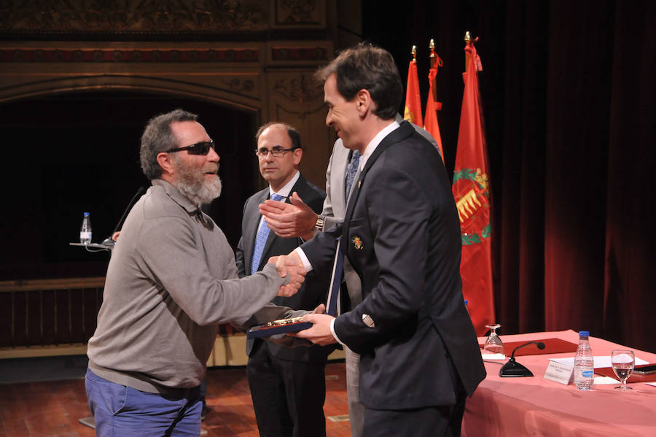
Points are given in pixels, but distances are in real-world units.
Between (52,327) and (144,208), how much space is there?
233 inches

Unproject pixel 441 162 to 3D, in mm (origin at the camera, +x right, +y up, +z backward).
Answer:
(297, 147, -1783)

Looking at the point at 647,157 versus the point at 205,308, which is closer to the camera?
the point at 205,308

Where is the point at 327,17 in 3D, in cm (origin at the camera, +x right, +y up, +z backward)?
(0, 195, -661)

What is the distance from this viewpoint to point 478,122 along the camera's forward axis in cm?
445

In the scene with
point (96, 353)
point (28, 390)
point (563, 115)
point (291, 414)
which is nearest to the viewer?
point (96, 353)

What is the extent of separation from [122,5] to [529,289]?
445 centimetres

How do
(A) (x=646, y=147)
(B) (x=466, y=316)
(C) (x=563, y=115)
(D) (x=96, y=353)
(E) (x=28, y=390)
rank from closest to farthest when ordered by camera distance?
(B) (x=466, y=316), (D) (x=96, y=353), (A) (x=646, y=147), (C) (x=563, y=115), (E) (x=28, y=390)

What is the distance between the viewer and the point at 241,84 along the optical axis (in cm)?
661

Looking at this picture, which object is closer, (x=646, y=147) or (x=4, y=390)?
(x=646, y=147)

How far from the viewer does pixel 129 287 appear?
78.4 inches

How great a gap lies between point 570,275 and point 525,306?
559 millimetres

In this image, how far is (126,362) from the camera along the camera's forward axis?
196 centimetres

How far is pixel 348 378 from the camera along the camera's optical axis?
2.01 metres

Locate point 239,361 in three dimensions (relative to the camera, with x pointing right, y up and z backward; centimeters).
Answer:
(-84, -135, -642)

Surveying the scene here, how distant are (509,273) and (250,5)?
356 cm

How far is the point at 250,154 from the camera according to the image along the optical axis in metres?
7.62

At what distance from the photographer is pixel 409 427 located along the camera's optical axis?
65.0 inches

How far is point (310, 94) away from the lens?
21.4 ft

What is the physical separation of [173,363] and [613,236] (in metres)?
2.75

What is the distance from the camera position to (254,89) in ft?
21.7

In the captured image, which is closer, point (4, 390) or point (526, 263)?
point (526, 263)

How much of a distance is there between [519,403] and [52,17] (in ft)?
18.9
